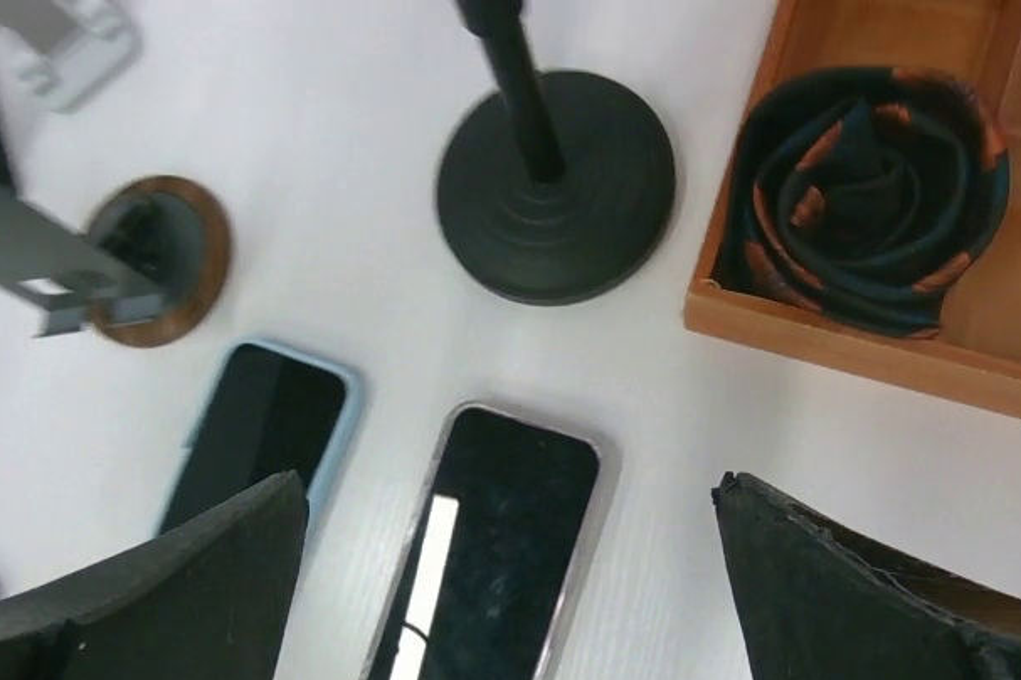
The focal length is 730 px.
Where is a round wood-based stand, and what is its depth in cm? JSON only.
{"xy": [192, 273], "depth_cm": 36.2}
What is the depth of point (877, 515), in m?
0.291
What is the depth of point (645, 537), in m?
0.308
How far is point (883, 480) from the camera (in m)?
0.293
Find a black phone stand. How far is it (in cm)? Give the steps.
Position in the image: (559, 160)
Edge pixels: (450, 143), (674, 169)
Size in the image = sqrt((674 - 450)**2 + (169 - 143)**2) = 226 px
Physical size ~ 10.5 cm
Distance from the camera = focal length * physical size / size in the image = 730 * 10.5 / 226 = 33.9 cm
